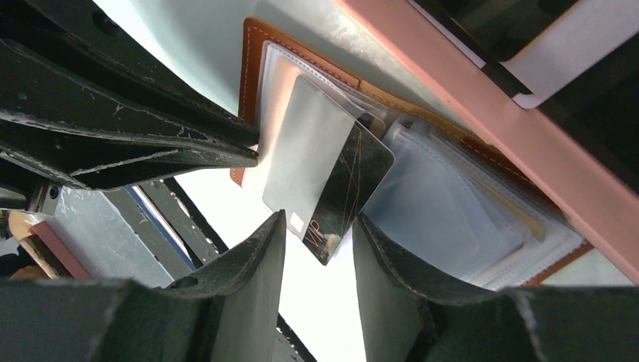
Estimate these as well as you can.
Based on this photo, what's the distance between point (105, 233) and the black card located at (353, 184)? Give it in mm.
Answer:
approximately 393 mm
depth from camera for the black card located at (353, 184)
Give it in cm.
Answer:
approximately 13.4 cm
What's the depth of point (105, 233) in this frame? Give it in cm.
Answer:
approximately 40.0 cm
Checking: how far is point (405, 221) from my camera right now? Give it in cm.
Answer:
approximately 13.1 cm
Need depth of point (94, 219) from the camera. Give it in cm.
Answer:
approximately 39.6 cm
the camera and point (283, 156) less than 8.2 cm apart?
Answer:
no
